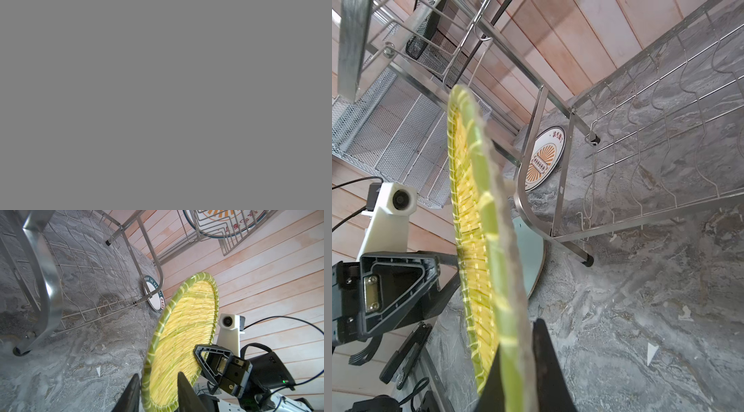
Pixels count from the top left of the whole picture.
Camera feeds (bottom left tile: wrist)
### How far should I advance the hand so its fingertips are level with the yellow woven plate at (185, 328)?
The yellow woven plate at (185, 328): 2.8in.

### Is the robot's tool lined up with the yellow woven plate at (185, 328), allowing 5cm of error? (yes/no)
yes

